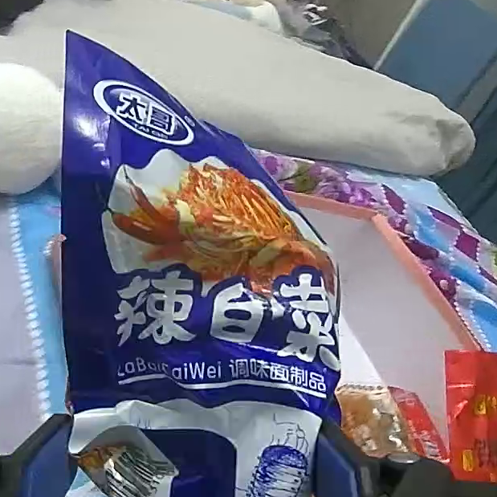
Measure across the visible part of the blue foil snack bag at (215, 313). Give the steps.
Physical size: about 7.0 cm
Edges: (63, 313), (338, 313)
Apparent size = 338 - 63 = 275 px
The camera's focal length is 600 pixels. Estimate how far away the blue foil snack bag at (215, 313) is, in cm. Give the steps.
Distance = focal length * physical size / apparent size = 600 * 7.0 / 275 = 15.3 cm
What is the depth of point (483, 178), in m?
2.470
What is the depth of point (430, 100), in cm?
121.9
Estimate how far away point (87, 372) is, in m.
0.141
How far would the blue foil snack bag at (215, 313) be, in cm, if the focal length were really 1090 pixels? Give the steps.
Distance = focal length * physical size / apparent size = 1090 * 7.0 / 275 = 27.7 cm
